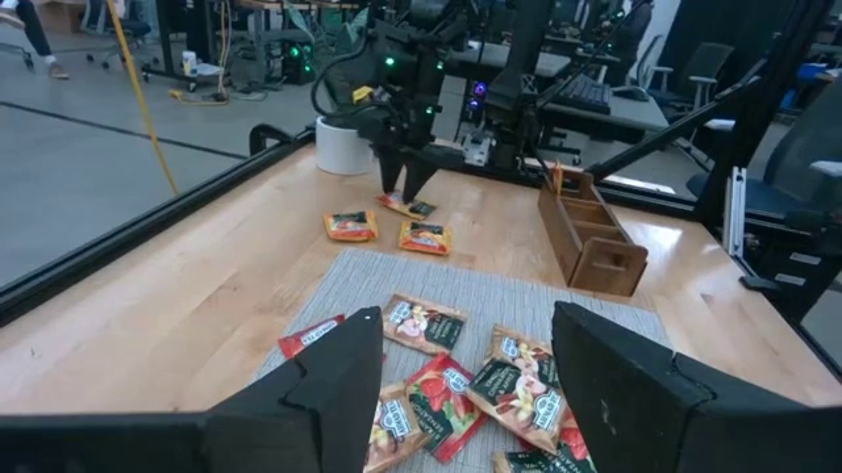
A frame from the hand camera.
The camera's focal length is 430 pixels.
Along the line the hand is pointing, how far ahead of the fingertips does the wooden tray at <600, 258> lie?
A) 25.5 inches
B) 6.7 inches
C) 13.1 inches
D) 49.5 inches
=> C
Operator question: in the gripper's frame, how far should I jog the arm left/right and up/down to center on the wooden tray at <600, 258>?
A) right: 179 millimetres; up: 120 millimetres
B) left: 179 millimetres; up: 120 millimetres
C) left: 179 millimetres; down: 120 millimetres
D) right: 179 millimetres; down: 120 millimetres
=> D
